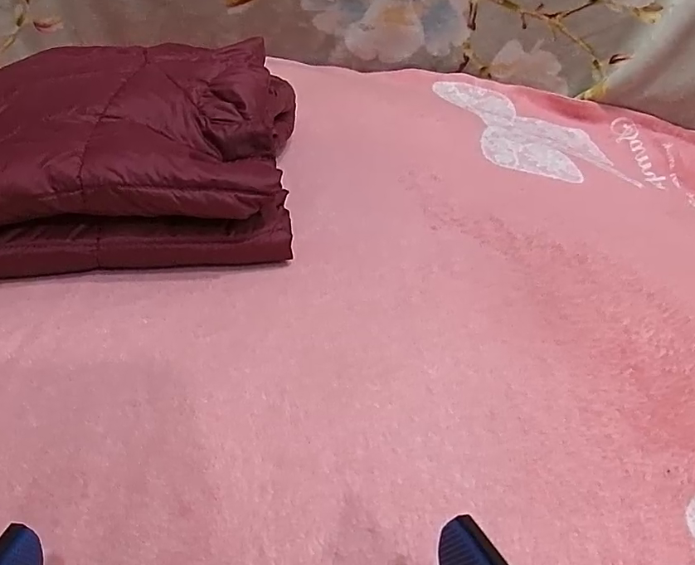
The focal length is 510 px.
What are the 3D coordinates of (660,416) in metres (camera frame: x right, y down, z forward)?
(0.150, 0.052, 0.200)

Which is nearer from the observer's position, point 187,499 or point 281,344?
point 187,499

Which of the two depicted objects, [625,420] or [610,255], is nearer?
[625,420]

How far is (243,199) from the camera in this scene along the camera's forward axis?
226mm

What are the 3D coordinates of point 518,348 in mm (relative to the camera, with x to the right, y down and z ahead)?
(80, 27, 224)

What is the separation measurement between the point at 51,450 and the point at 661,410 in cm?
25.7

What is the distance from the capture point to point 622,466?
17.2 cm

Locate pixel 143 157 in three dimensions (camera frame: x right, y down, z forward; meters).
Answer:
(-0.090, -0.060, 0.216)

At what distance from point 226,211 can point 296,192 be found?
11.0 centimetres

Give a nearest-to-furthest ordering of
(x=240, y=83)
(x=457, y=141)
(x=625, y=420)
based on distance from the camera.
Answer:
(x=625, y=420) < (x=240, y=83) < (x=457, y=141)

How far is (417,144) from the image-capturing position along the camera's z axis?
0.430 metres

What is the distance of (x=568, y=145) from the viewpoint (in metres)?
0.566

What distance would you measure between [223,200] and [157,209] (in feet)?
0.099

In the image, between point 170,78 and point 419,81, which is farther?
point 419,81

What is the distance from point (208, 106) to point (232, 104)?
0.045ft

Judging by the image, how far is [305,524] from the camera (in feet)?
0.445

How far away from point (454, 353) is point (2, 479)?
0.181 metres

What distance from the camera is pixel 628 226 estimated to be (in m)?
0.382

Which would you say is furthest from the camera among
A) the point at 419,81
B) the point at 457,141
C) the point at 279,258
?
the point at 419,81

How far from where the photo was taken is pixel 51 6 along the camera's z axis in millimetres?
502

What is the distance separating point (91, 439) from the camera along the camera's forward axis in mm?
147

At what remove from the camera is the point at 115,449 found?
146mm

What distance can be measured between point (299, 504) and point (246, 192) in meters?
0.141
